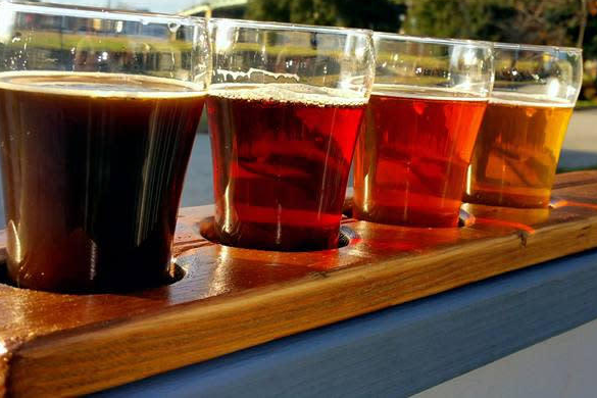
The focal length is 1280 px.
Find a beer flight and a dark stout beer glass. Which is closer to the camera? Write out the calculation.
Beer flight: pixel (260, 125), depth ≈ 48.5 cm
Dark stout beer glass: pixel (93, 139), depth ≈ 41.2 cm
Comparison: 41.2 < 48.5
Answer: dark stout beer glass
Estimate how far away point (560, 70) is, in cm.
66.3
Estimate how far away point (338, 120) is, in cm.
49.3
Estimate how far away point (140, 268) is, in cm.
43.3
